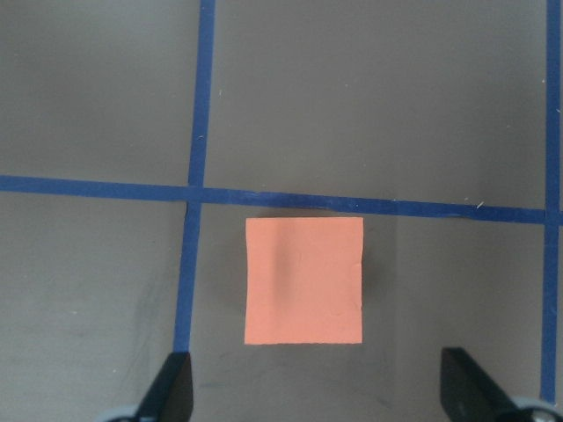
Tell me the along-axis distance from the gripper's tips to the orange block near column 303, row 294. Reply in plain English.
Along the gripper's pointing direction, the orange block near column 303, row 294 lies ahead of the fingertips by 42 mm.
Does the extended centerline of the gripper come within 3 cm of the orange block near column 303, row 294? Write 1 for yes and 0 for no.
1
